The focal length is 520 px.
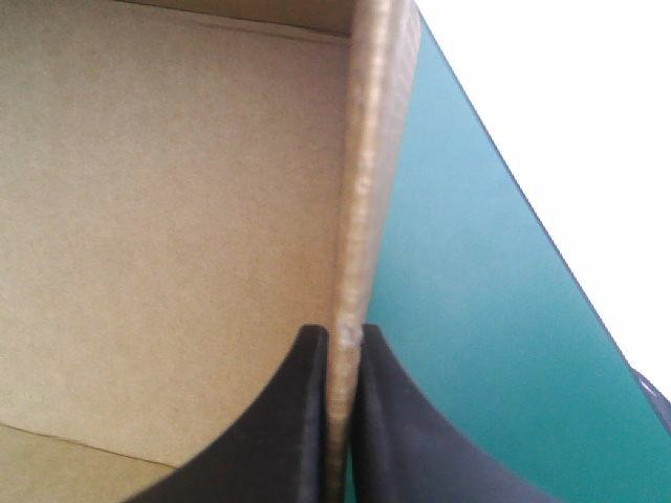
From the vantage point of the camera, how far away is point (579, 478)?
0.31 metres

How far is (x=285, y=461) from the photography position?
0.222 feet

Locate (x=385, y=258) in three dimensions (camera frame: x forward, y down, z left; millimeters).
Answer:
(313, 19, -31)

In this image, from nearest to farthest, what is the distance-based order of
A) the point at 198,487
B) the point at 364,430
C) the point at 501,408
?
the point at 198,487 < the point at 364,430 < the point at 501,408

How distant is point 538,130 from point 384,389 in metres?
0.28

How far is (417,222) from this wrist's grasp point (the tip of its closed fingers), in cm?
20.2

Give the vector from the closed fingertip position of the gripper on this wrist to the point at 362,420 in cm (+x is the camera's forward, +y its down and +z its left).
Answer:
(-3.5, 0.1, -0.3)

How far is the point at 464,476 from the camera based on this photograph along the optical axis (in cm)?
6.5

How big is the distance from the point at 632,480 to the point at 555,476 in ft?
0.16

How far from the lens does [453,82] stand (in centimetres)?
32.0

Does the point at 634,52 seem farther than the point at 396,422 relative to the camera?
Yes

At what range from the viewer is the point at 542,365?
1.038ft

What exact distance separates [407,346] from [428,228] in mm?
72

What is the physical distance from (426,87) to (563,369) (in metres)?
0.19

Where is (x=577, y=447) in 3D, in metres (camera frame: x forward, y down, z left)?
(0.315, 0.133, -0.146)

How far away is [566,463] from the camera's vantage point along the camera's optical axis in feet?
1.03

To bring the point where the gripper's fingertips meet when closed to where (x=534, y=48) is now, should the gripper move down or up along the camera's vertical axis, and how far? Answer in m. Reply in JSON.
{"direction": "up", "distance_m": 0.144}

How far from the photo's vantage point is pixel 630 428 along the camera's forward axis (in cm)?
31.6

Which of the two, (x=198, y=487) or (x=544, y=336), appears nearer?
(x=198, y=487)

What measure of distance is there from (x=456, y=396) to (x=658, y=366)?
12.7cm

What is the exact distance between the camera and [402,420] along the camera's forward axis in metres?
0.08

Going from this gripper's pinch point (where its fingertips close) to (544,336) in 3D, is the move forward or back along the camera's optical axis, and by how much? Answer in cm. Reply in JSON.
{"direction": "forward", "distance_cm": 19.5}

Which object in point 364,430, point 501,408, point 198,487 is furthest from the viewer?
point 501,408

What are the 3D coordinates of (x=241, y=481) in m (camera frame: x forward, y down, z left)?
(0.063, 0.031, 0.011)

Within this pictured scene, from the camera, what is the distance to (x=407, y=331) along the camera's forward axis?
1.025 feet

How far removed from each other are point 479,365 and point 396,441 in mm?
259

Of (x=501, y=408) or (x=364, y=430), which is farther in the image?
(x=501, y=408)
